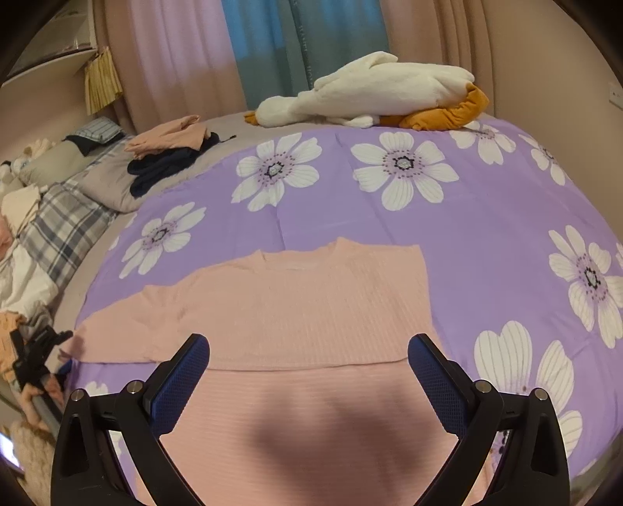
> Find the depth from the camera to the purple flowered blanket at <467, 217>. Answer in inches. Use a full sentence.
Along the camera's viewing axis, the purple flowered blanket at <467, 217> is 13.3 in out.
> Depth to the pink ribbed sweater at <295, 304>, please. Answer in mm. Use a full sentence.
In camera coordinates, the pink ribbed sweater at <295, 304> has a depth of 289 mm.
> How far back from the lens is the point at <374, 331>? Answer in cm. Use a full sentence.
The z-distance from the camera to the point at <374, 331> is 24.3 cm.
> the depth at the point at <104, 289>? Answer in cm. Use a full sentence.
From where the picture was taken, the point at <104, 289> is about 39.9 cm away.
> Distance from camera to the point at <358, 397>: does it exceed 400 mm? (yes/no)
No
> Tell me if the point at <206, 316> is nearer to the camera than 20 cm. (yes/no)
No
